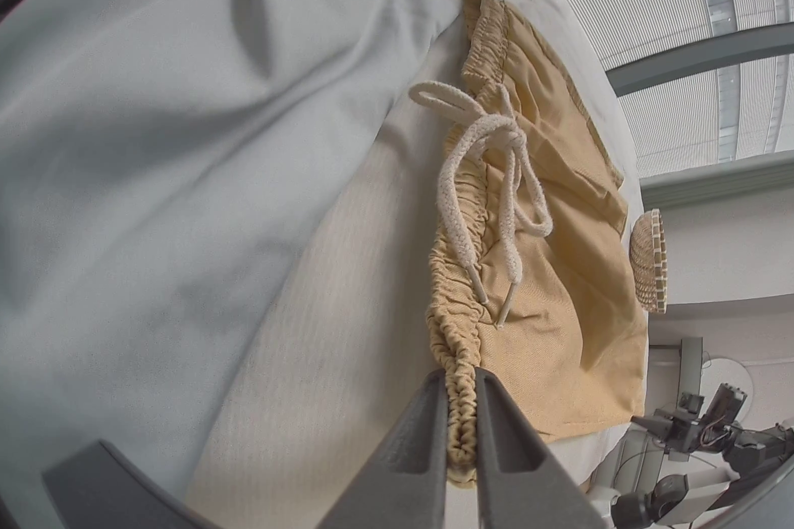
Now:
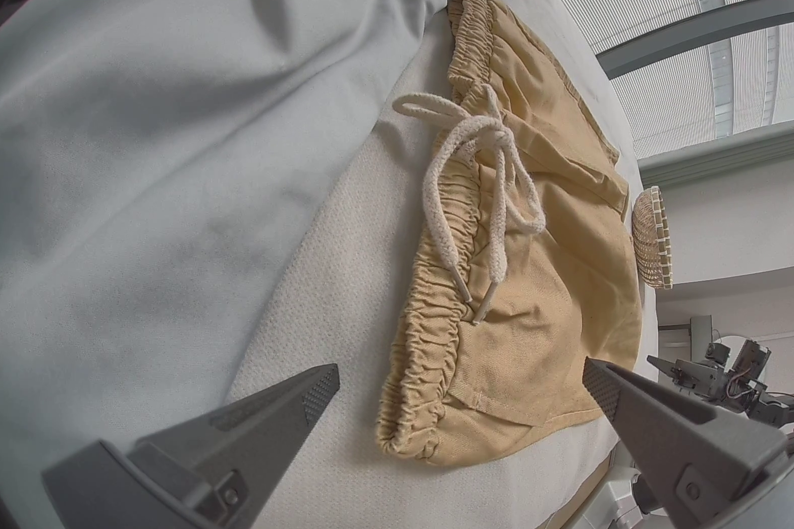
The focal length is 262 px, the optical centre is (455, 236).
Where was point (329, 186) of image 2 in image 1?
[312, 226]
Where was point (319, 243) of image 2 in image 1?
[300, 283]
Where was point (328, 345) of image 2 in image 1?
[307, 385]
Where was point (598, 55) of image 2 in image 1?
[608, 71]
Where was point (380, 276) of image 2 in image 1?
[364, 316]
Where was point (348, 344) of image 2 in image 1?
[327, 384]
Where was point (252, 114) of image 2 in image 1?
[227, 151]
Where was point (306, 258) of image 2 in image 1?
[286, 299]
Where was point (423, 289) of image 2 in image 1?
moved
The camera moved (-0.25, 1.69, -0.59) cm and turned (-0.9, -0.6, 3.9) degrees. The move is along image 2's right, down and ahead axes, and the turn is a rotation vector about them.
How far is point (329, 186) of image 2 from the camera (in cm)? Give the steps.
Same point in image 1: (312, 226)
Lens distortion: too large to triangulate
Depth by eye ≈ 8.8 cm
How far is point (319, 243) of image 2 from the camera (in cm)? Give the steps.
Same point in image 1: (300, 283)
Lens distortion: too large to triangulate
Depth by eye ≈ 9.2 cm
